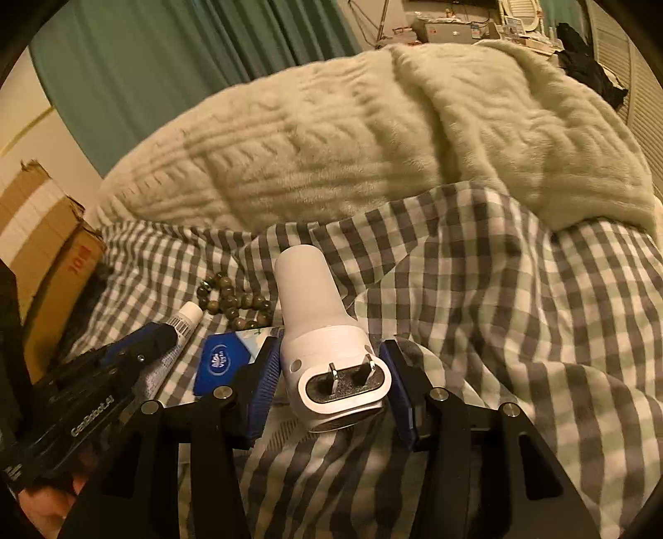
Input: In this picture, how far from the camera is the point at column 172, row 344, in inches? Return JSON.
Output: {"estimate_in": 6}
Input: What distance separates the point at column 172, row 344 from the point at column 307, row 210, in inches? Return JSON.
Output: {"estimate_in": 6}
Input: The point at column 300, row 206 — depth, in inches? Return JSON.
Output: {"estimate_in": 7}
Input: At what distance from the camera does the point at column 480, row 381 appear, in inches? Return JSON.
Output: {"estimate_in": 4}
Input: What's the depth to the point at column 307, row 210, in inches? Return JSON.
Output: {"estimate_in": 7}
